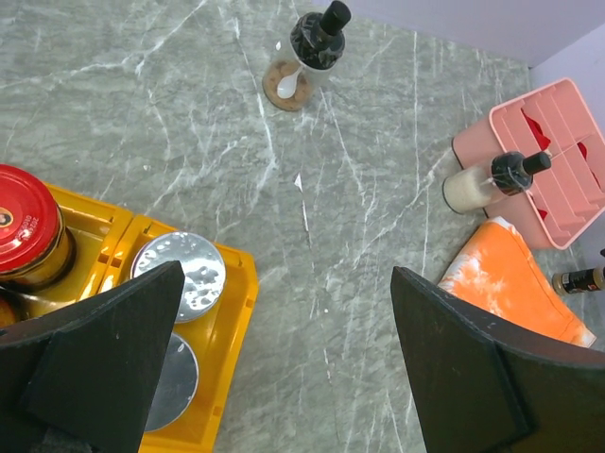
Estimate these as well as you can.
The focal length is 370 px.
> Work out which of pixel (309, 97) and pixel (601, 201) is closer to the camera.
pixel (309, 97)
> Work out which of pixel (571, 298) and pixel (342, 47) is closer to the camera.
pixel (342, 47)
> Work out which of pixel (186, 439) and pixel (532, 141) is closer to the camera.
pixel (186, 439)
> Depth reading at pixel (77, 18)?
~39.4 centimetres
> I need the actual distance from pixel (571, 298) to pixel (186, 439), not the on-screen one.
~69.4 centimetres
